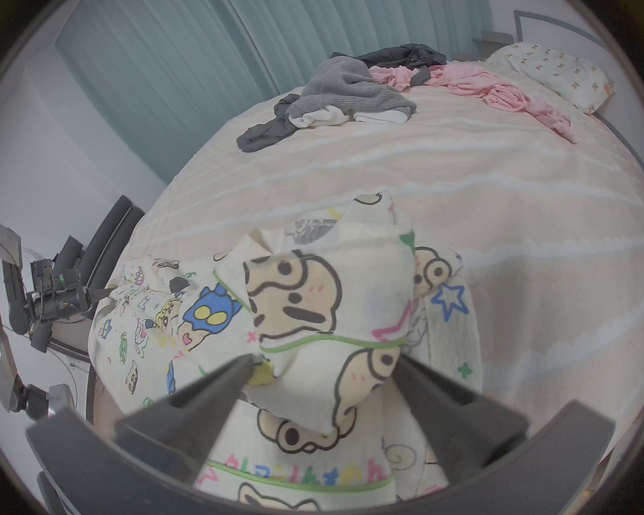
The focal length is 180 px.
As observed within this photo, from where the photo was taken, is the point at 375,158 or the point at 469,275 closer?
the point at 469,275

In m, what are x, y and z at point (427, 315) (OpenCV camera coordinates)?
(0.063, 0.034, 0.097)

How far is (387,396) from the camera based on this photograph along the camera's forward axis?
0.082 metres

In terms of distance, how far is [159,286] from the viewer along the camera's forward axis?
200mm

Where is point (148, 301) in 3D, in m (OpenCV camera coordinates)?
(-0.205, 0.051, 0.160)

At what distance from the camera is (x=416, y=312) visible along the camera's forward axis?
9.8 cm

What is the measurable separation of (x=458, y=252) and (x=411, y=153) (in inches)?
5.36

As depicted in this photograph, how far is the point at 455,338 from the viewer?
3.37 inches

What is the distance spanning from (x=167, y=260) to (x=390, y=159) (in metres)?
0.355

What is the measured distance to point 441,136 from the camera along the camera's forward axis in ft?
0.596

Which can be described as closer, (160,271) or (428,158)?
(428,158)

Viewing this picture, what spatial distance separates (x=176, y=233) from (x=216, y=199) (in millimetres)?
104

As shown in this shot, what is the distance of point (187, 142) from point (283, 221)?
2.007m

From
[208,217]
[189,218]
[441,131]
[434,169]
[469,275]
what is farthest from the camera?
[189,218]

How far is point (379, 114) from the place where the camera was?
0.239 metres

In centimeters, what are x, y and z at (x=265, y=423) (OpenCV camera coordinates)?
(-2.9, 8.6, 7.1)

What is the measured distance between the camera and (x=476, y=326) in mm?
84

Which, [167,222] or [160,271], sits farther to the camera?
[167,222]

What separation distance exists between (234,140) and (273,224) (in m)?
0.526

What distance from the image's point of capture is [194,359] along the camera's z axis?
0.321 feet

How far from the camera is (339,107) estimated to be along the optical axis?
0.842 feet

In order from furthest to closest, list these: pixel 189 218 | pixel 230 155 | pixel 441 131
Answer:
1. pixel 230 155
2. pixel 189 218
3. pixel 441 131

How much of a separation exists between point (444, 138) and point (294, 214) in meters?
0.208
